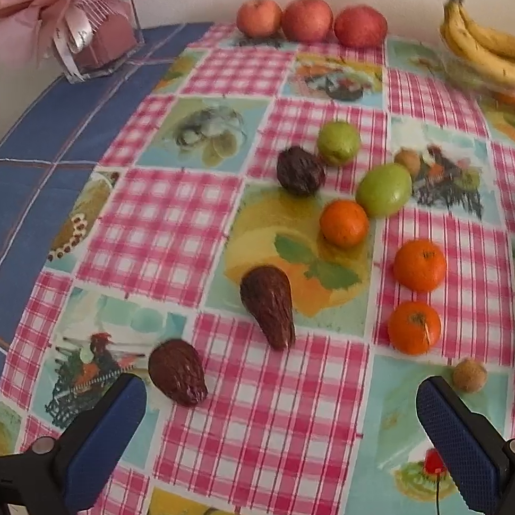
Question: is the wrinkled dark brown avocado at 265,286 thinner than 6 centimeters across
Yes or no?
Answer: yes

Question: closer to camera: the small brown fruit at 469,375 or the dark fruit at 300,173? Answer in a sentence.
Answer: It's the small brown fruit.

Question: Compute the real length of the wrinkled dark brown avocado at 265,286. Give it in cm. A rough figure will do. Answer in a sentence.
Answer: It measures roughly 5 centimeters.

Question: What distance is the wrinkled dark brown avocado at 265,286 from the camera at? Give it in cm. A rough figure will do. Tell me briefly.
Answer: 20 centimeters, roughly.

